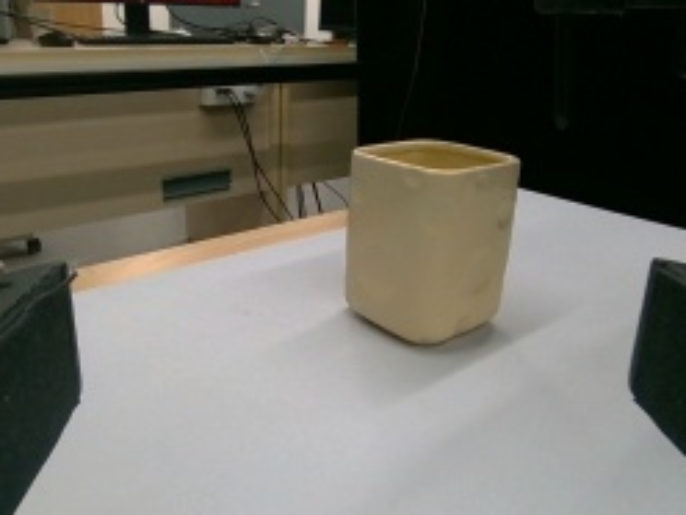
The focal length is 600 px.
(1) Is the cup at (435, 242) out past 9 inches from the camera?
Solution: Yes
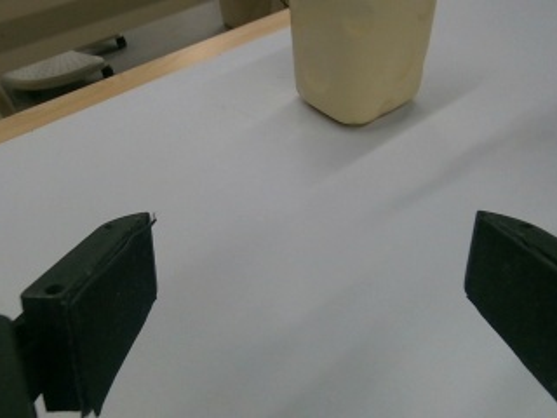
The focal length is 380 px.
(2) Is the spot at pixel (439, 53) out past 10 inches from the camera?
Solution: Yes
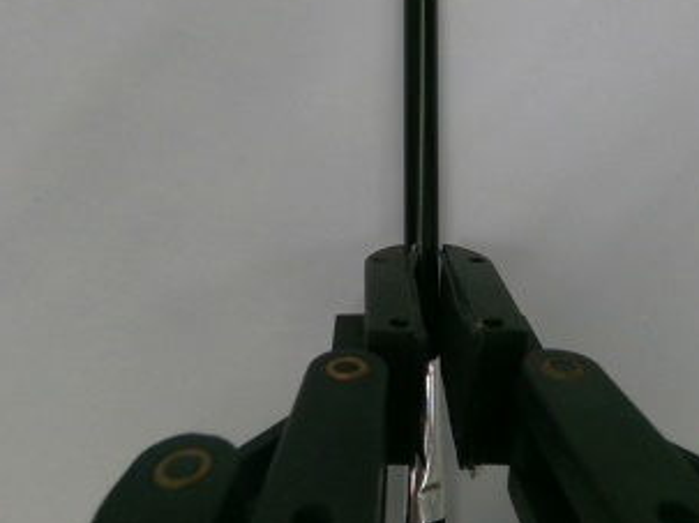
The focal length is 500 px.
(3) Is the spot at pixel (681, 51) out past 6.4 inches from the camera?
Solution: No
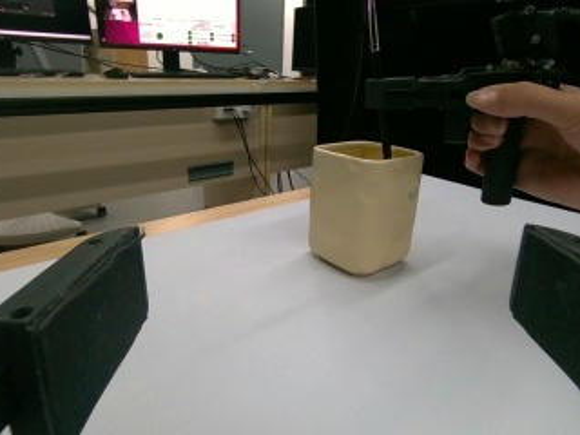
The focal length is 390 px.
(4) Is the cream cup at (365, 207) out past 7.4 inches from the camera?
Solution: Yes
